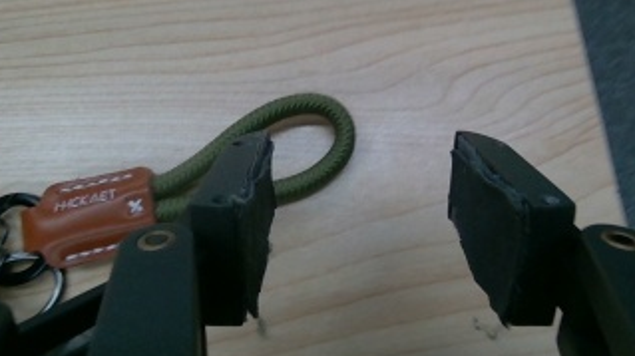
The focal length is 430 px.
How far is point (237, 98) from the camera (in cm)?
14.7
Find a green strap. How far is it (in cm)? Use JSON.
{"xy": [174, 181], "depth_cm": 13.1}
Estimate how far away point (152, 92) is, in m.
0.147
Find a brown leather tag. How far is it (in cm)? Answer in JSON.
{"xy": [92, 209], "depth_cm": 12.4}
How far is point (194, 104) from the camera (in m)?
0.146
